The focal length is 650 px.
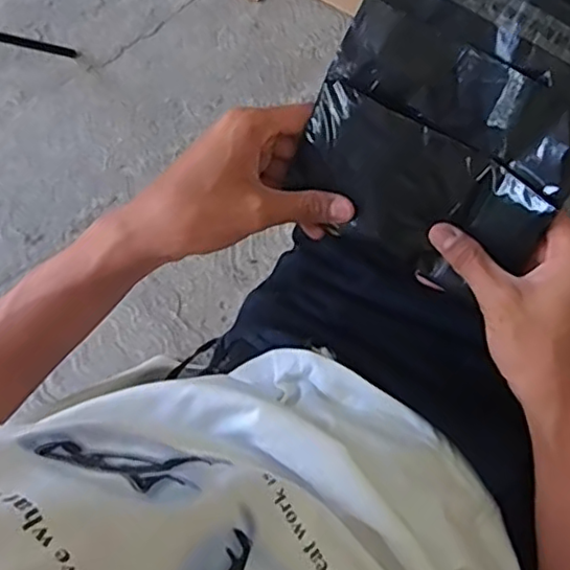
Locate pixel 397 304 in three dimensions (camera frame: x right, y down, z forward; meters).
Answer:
(0.080, 0.012, 0.454)

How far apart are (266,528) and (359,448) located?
73 mm

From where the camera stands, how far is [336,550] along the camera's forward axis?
0.34 metres

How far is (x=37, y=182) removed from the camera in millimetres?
1076

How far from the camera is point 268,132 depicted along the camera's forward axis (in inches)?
15.95

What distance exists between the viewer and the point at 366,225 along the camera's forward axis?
42.8 cm

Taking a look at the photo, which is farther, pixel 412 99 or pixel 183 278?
pixel 183 278

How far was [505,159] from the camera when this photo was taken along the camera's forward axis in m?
0.38

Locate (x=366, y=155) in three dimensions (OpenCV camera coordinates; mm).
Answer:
(53, -85, 408)

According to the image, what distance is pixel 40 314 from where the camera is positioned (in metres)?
0.41

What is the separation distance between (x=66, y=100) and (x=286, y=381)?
819 mm

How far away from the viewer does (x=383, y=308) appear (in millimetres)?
458

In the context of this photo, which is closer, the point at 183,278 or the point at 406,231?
the point at 406,231

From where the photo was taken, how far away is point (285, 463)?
37.2cm

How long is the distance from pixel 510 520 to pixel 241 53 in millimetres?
899

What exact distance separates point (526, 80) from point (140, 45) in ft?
2.85

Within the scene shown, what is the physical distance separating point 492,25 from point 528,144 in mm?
75

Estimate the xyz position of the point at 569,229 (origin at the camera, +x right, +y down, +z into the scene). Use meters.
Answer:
(0.167, -0.033, 0.366)

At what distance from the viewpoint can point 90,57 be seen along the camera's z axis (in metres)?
1.08

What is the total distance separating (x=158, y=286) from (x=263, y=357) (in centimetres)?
61.4
